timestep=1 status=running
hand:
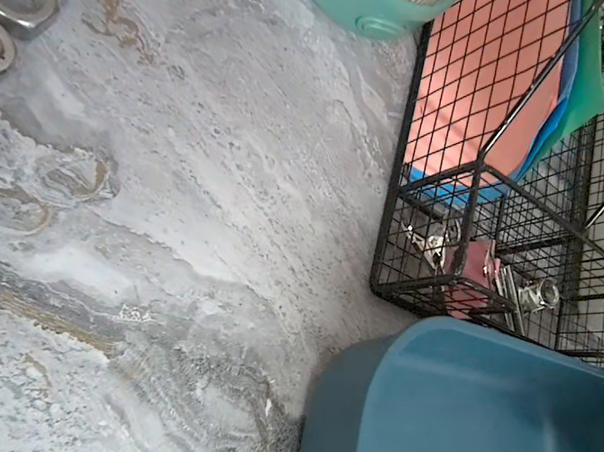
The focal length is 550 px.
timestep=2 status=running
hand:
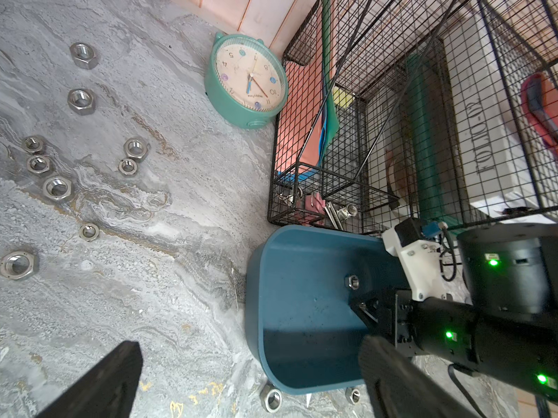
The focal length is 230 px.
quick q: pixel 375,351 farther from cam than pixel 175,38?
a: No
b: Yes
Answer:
a
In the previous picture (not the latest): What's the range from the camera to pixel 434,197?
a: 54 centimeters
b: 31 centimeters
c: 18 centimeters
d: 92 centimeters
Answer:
b
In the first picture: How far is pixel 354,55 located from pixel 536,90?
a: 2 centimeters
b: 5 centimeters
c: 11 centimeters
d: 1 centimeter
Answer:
c
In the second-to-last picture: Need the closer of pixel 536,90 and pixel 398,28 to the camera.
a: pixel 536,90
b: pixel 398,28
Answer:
a
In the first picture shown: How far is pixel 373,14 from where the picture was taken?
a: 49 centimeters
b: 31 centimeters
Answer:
b
